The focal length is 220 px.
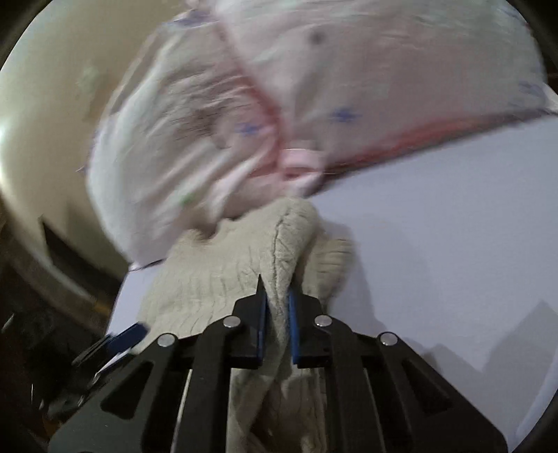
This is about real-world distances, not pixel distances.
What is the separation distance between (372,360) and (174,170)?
12.48 inches

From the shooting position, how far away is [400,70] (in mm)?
138

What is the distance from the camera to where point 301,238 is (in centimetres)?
14.5

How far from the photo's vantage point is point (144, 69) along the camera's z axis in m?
0.203

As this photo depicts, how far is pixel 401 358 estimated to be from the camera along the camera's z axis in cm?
5.5

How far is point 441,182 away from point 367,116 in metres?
0.103

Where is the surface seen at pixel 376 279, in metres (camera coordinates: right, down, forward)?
(0.079, 0.042, 0.157)

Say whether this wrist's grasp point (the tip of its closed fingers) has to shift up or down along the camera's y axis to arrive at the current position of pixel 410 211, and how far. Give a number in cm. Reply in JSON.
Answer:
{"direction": "up", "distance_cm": 5.2}

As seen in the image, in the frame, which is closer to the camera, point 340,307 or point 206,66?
point 340,307

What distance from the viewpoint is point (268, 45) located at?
0.546 ft

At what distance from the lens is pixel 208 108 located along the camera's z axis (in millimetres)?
239

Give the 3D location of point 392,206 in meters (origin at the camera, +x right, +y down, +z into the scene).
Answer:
(0.111, -0.021, 0.189)

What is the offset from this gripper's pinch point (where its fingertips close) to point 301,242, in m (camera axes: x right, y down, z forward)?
(0.014, -0.026, 0.015)

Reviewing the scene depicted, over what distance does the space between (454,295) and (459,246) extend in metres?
0.042

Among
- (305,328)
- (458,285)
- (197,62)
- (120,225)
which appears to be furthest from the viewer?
(120,225)

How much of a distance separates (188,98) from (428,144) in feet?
1.022

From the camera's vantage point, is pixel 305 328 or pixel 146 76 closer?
pixel 305 328

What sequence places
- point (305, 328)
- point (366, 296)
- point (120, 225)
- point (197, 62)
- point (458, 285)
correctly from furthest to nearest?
point (120, 225)
point (197, 62)
point (366, 296)
point (458, 285)
point (305, 328)

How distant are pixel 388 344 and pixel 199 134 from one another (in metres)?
0.296

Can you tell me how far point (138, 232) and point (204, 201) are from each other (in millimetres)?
185

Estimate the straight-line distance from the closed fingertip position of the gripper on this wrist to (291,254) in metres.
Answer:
0.021

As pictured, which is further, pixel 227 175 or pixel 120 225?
pixel 120 225

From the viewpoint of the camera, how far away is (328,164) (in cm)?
25.6

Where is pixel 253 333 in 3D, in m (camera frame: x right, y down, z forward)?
(-0.010, 0.041, 0.076)

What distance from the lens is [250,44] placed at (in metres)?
0.178

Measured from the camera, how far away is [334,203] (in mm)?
238

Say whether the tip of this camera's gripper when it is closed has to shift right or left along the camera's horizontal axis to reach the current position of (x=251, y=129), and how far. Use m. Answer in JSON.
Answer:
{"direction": "left", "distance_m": 0.037}
